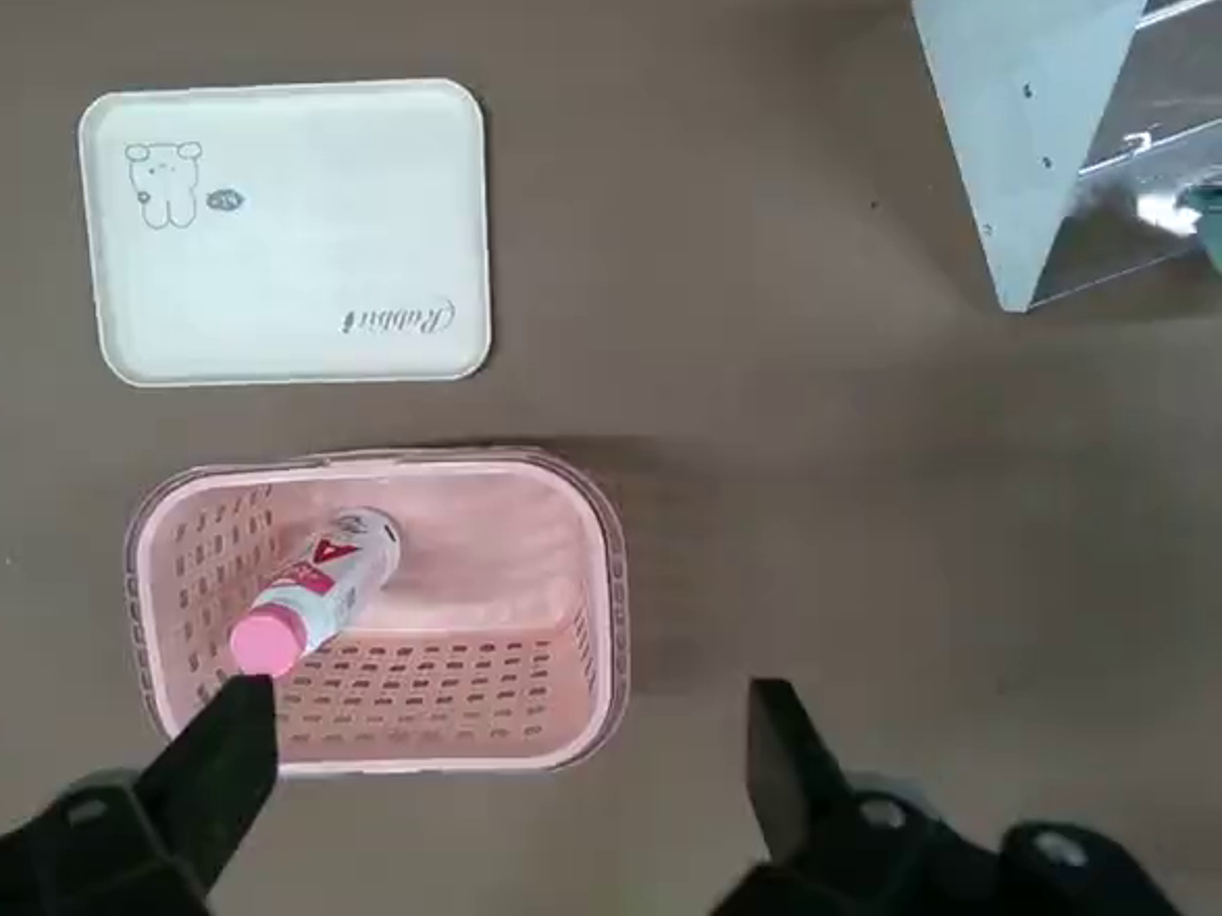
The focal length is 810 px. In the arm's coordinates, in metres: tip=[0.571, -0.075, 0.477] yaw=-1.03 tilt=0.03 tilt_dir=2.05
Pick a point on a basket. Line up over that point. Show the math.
Basket: at (586, 542)
Going straight down, the gripper lands at: (576, 415)
Gap right in the image ≈ 0.010 m
Gap up in the image ≈ -0.057 m
Image right, in the arm's axes = (cos(yaw), sin(yaw)) = (cos(-1.03), sin(-1.03)) = (0.515, -0.857)
Image up, in the arm's axes = (-sin(yaw), cos(yaw)) = (0.857, 0.515)
Move = gap right × image right + gap up × image up = 0.010 × (0.515, -0.857) + (-0.057) × (0.857, 0.515) = (-0.044, -0.038) m
New position = tip + move = (0.571, -0.075) + (-0.044, -0.038) = (0.527, -0.113) m
Length of the move = √((-0.044)² + (-0.038)²) = 0.058 m
Lined up before the move (within 0.02 m)? 0.058 ≥ 0.02, so no
